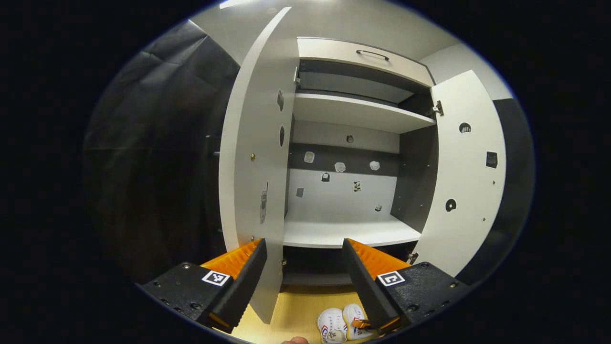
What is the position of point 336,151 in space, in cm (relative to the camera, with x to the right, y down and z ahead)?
(13.6, -11.2, 65.1)

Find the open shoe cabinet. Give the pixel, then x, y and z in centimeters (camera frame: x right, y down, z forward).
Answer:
[351, 234], at (14.4, 21.8, 43.6)

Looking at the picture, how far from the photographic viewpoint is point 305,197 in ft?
2.213

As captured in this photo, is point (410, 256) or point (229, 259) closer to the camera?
point (229, 259)

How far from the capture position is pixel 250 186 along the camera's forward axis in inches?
5.44

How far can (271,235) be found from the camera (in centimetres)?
23.1

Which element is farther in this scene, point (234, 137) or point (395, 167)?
point (395, 167)

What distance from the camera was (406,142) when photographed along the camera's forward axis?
0.560 meters

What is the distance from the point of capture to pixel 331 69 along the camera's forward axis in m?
0.426

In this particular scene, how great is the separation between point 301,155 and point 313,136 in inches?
4.23

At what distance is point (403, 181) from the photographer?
567 millimetres

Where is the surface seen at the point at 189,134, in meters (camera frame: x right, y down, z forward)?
(-0.542, -0.210, 0.536)

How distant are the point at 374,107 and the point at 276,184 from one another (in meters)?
0.391

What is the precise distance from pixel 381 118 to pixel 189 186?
2.948ft

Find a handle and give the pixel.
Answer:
(373, 53)

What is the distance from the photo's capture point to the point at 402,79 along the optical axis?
374 millimetres

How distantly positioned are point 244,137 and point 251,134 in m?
0.016

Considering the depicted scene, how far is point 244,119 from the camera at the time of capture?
0.107 metres

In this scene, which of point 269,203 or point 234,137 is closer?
point 234,137
